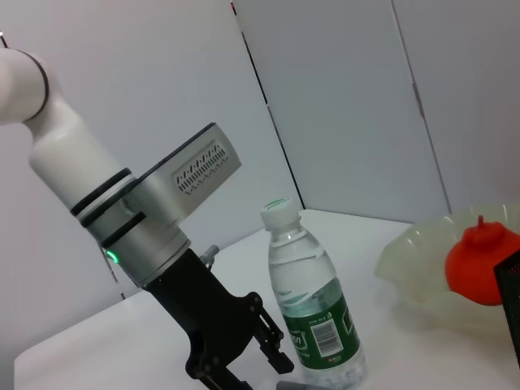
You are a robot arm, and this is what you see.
Is there more horizontal room between the fruit plate at pixel [410, 263] and the right edge of the photo than between it and the left edge?

No

In photo terms, if a rope tied to the fruit plate at pixel [410, 263] is pulled leftwards, does the fruit plate at pixel [410, 263] move away from the centre or toward the centre?

Toward the centre

